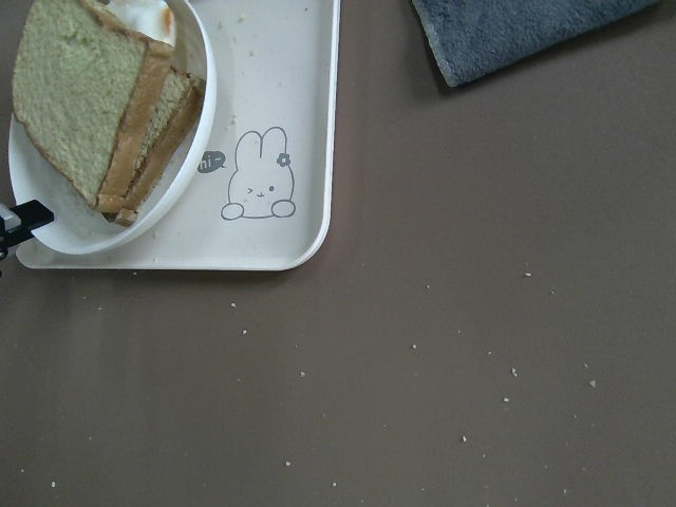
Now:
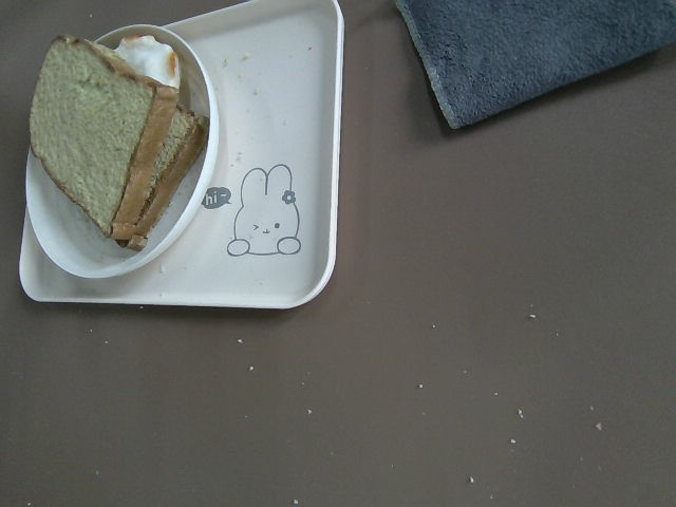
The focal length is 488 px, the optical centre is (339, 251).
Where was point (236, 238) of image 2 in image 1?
[230, 202]
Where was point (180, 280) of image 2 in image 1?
[173, 245]
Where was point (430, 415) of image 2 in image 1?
[423, 375]
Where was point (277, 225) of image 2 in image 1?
[271, 188]
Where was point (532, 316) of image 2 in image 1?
[528, 274]
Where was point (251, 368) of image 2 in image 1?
[245, 331]
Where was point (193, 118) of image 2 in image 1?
[189, 81]
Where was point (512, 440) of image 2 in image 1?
[506, 399]
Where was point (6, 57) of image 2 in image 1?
out of view
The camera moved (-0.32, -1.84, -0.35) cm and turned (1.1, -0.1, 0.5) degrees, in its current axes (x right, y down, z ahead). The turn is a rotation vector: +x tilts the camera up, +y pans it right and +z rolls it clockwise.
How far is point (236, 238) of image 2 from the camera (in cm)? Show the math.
Same point in image 1: (230, 202)
Lens distortion: small
Without the rotation = (230, 202) rotated by (-1.1, 0.1, -0.5) degrees = (231, 212)
Shift in y = 212 - 238 = -26 px
Pixels from centre = 212 - 251 = -39 px
Depth = (focal length * move down - pixels from centre * move ahead) / shift = (488 * (-1.84) - (-39) * (-0.35)) / (-26) = (-897.92 - 13.65) / (-26) = -911.57 / (-26) = 35.1 cm
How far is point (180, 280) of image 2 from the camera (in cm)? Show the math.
Same point in image 1: (173, 245)
Lens distortion: small
Without the rotation = (173, 245) rotated by (-1.1, 0.1, -0.5) degrees = (174, 256)
Shift in y = 256 - 280 = -24 px
Pixels from centre = 256 - 251 = 5 px
Depth = (focal length * move down - pixels from centre * move ahead) / shift = (488 * (-1.84) - 5 * (-0.35)) / (-24) = (-897.92 - (-1.75)) / (-24) = -896.17 / (-24) = 37.3 cm
